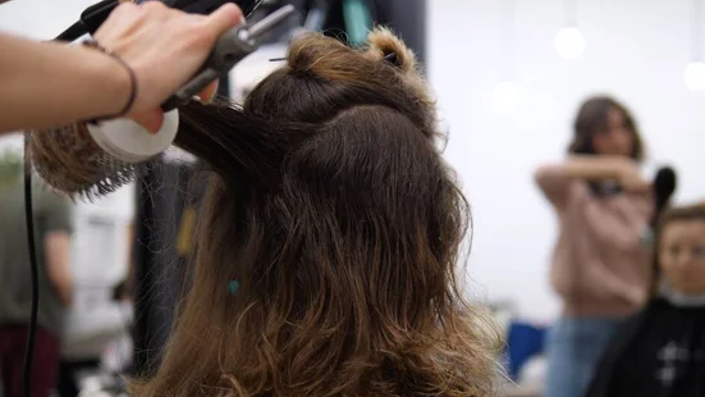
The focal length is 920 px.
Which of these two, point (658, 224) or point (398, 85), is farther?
point (658, 224)

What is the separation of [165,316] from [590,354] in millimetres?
1469

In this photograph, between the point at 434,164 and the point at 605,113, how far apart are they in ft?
6.29

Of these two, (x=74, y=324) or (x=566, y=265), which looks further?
(x=74, y=324)

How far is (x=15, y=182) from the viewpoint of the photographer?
3.24 metres

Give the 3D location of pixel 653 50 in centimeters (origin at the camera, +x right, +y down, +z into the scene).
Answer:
(136, -67, 415)

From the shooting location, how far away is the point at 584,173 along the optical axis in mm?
2605

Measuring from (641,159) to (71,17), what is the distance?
6.01 ft

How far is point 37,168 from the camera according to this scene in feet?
2.34

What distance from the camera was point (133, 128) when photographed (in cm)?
63

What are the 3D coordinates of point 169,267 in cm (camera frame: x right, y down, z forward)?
(-23, 9, 116)

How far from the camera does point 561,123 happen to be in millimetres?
4353

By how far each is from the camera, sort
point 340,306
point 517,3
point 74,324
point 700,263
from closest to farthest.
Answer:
point 340,306
point 700,263
point 74,324
point 517,3

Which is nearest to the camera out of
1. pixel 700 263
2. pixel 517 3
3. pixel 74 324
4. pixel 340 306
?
pixel 340 306

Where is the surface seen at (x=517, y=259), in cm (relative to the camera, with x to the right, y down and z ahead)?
(79, 29, 440)

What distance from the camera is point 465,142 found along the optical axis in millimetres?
4448

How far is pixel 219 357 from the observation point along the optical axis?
0.84 meters

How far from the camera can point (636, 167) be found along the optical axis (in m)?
2.65

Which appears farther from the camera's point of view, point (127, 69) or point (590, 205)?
point (590, 205)

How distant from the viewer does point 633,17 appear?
4207mm

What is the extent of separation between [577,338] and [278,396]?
75.9 inches

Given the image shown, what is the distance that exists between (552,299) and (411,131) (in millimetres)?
3549

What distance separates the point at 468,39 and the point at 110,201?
6.25 feet
